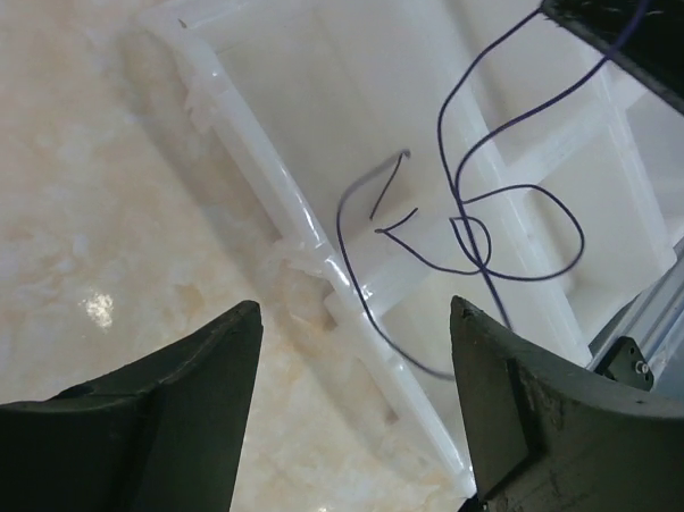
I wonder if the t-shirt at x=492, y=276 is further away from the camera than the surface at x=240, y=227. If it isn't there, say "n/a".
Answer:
n/a
